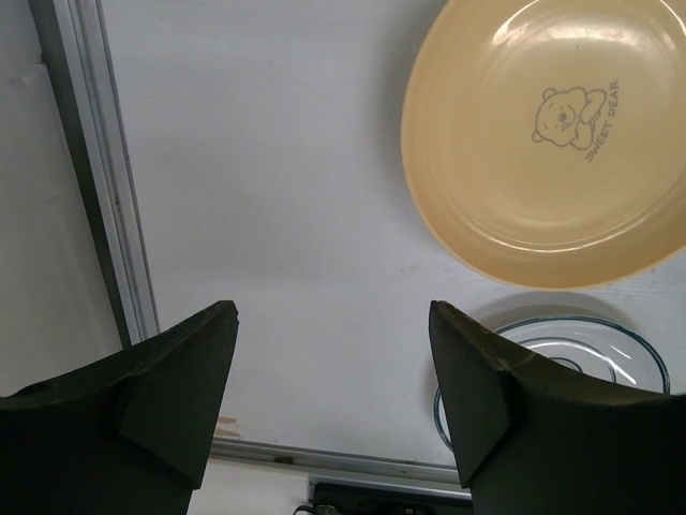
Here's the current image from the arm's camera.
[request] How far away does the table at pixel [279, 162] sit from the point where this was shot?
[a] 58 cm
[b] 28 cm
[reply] b
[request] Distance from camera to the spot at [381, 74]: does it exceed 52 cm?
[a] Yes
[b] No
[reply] b
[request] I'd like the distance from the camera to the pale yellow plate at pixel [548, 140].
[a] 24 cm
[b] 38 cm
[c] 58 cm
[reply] a
